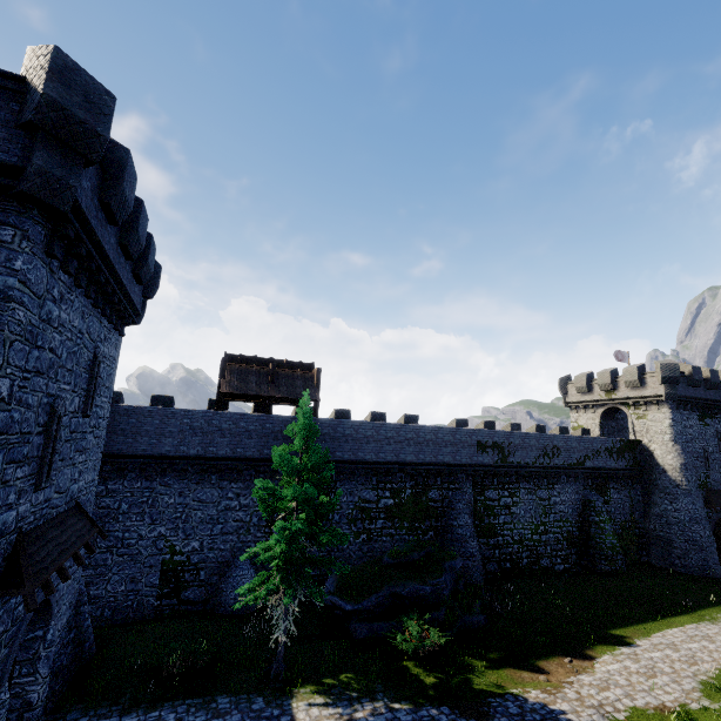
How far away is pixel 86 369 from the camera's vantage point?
40.7ft

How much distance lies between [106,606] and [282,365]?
1565 cm

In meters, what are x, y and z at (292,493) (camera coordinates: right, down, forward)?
(-2.62, 5.18, 14.41)

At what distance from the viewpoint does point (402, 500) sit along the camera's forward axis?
25.3 m

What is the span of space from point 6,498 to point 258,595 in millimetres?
8184

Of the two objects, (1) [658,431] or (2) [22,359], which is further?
(1) [658,431]

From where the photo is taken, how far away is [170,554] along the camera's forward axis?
19.7 metres

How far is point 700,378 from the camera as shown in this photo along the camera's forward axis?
33.5m

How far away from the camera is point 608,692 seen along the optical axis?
562 inches

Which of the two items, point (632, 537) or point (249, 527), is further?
point (632, 537)

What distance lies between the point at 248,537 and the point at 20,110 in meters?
20.5

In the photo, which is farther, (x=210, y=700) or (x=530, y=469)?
(x=530, y=469)

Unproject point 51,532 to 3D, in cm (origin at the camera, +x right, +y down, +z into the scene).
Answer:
(-880, 491, 1047)

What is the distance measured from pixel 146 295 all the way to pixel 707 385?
44739 mm

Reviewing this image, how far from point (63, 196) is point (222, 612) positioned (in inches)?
798

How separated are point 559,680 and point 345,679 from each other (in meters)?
8.62

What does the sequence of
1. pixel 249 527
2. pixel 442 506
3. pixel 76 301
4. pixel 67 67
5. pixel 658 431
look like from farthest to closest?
pixel 658 431 > pixel 442 506 > pixel 249 527 > pixel 76 301 > pixel 67 67

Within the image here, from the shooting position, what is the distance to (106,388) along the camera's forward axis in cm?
1505

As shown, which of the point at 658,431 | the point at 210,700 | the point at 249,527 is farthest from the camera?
the point at 658,431

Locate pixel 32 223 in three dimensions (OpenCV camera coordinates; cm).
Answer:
(-718, -297, 813)

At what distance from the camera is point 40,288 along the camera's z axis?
28.2 feet

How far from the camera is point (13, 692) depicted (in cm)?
1110

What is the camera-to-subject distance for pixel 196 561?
20.1 metres
